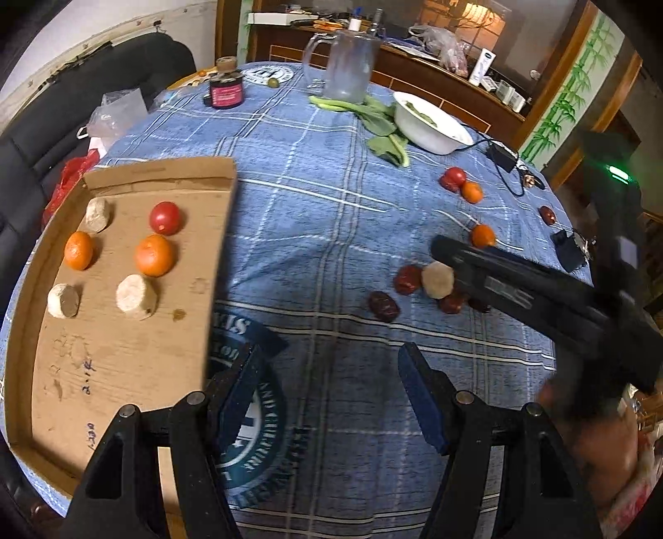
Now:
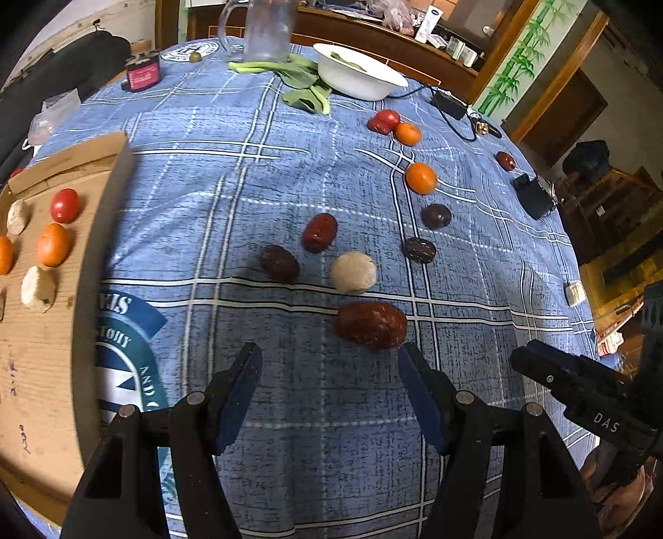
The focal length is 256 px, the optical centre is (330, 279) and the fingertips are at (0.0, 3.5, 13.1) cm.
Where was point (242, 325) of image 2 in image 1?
[353, 354]
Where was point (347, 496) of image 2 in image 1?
[414, 491]
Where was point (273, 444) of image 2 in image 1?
[373, 447]
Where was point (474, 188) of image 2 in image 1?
[522, 246]
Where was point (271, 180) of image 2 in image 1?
[374, 233]
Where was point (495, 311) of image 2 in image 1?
[530, 353]
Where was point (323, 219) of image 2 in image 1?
[412, 271]
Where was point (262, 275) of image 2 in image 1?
[369, 314]
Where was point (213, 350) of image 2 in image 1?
[330, 372]
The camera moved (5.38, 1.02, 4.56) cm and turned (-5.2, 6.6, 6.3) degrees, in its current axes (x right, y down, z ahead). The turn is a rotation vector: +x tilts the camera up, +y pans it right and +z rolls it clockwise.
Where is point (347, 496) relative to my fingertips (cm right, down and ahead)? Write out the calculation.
Same point in image 1: (414, 491)
Lens distortion: too large to triangulate
Estimated depth: about 11.3 cm
Right of the camera: about 1.1 cm
Down from the camera: about 13.1 cm
Offset = (right, down, depth) - fingertips = (1.1, 13.1, 11.3) - (0.0, 3.5, 13.1) = (1.1, 9.6, -1.8) cm
Between the fingers? no
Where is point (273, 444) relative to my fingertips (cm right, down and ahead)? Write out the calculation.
Same point in image 1: (373, 447)
Lens distortion: too large to triangulate
Estimated depth: about 12.0 cm
Right of the camera: about -3.2 cm
Down from the camera: about 9.3 cm
Offset = (right, down, depth) - fingertips = (-3.2, 9.3, 12.0) - (0.0, 3.5, 13.1) = (-3.2, 5.8, -1.1) cm
Between the fingers? no
